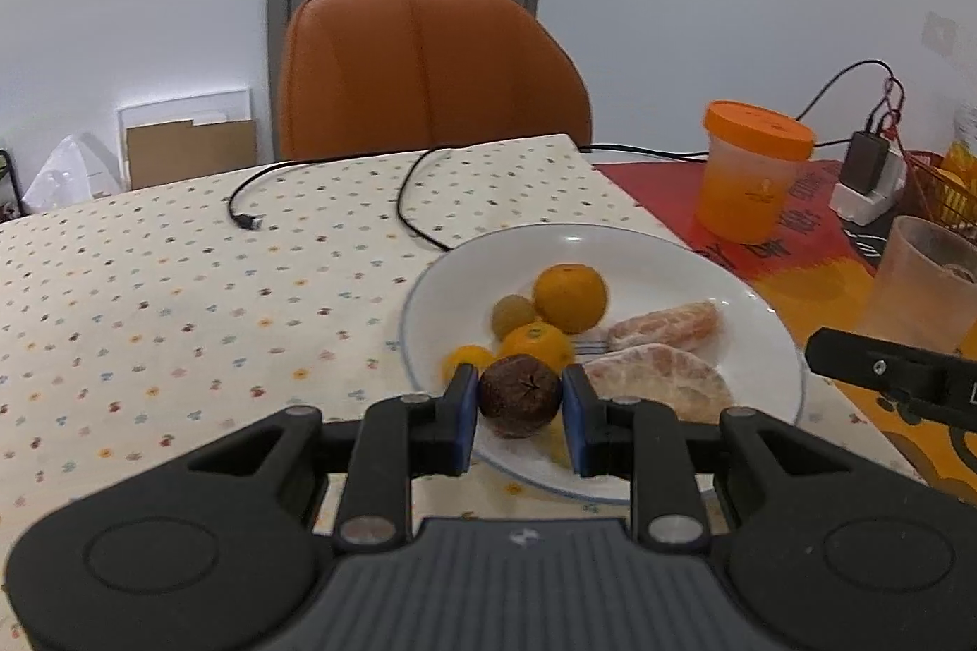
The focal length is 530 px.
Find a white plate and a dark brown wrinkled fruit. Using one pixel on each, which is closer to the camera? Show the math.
White plate: pixel (647, 273), depth ≈ 33.1 cm
Dark brown wrinkled fruit: pixel (518, 391), depth ≈ 13.8 cm
Comparison: 13.8 < 33.1
Closer: dark brown wrinkled fruit
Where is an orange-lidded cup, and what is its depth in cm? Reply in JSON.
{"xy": [757, 149], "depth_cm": 38.7}
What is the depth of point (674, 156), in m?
0.604
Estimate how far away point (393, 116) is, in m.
0.640
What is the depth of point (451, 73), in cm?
69.9
